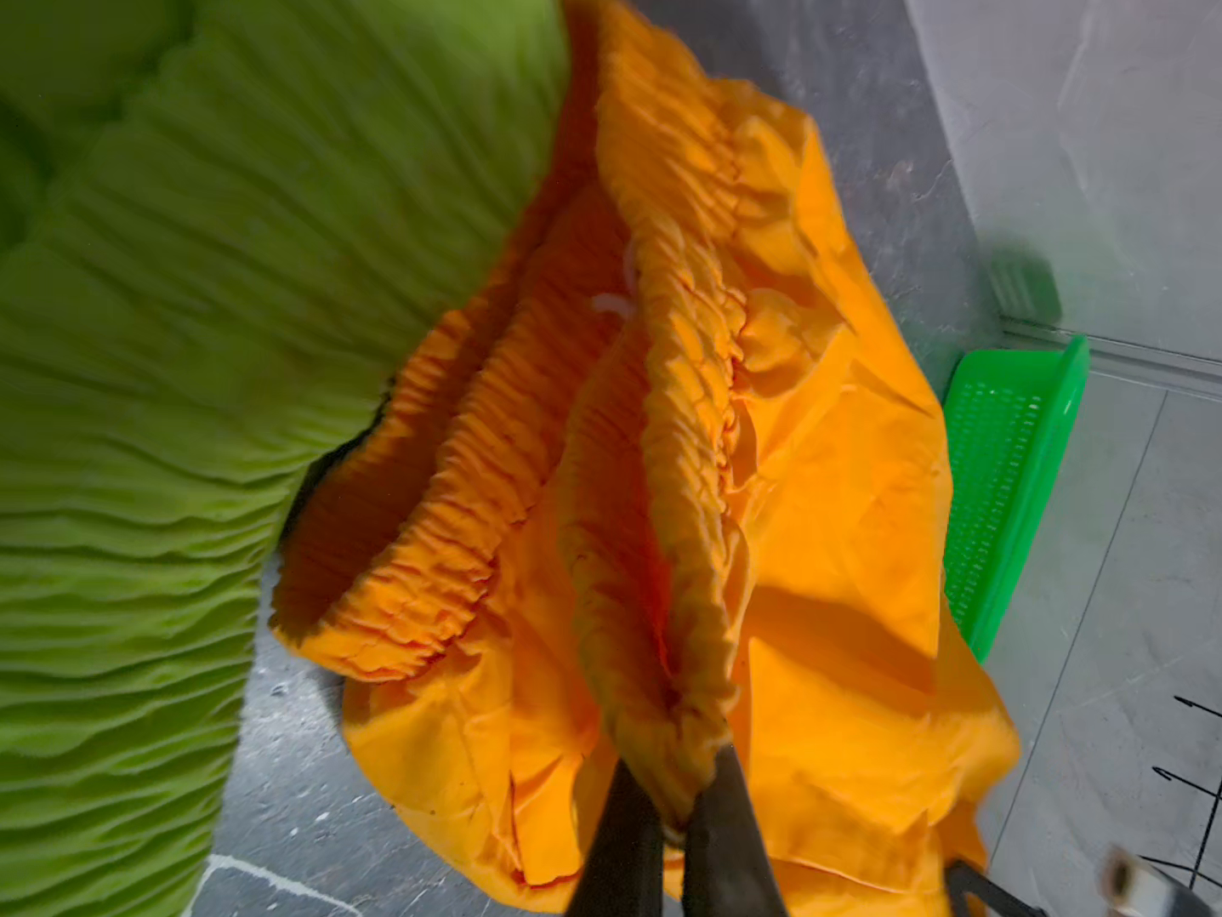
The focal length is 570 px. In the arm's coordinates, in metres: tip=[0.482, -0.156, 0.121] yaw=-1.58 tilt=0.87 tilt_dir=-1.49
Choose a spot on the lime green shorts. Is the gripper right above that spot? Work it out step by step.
Lime green shorts: pixel (85, 386)
Going straight down, the gripper lands at: (489, 615)
Gap right in the image ~ -0.047 m
Gap up in the image ~ 0.062 m
Image right, in the arm's axes = (cos(yaw), sin(yaw)) = (cos(-1.58), sin(-1.58)) = (-0.009, -1.000)
Image up, in the arm's axes = (-sin(yaw), cos(yaw)) = (1.000, -0.009)
Move = gap right * image right + gap up * image up = -0.047 * (-0.009, -1.000) + 0.062 * (1.000, -0.009) = (0.062, 0.046) m
Goal = tip + move = (0.482, -0.156) + (0.062, 0.046) = (0.544, -0.110) m
Length of the move = sqrt(0.062**2 + 0.046**2) = 0.077 m
Lined up (within 0.02 m)? 0.077 >= 0.02, so no
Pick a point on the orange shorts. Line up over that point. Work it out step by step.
Orange shorts: pixel (816, 518)
Going straight down, the gripper lands at: (489, 615)
Gap right in the image ~ 0.161 m
Gap up in the image ~ -0.052 m, after correcting for the viewing angle (in raw pixels, the point is above the landing spot)
Image right, in the arm's axes = (cos(yaw), sin(yaw)) = (cos(-1.58), sin(-1.58)) = (-0.009, -1.000)
Image up, in the arm's axes = (-sin(yaw), cos(yaw)) = (1.000, -0.009)
Move = gap right * image right + gap up * image up = 0.161 * (-0.009, -1.000) + (-0.052) * (1.000, -0.009) = (-0.053, -0.161) m
Goal = tip + move = (0.482, -0.156) + (-0.053, -0.161) = (0.429, -0.317) m
Length of the move = sqrt((-0.053)**2 + (-0.161)**2) = 0.169 m
Already lined up (within 0.02 m)? 0.169 >= 0.02, so no
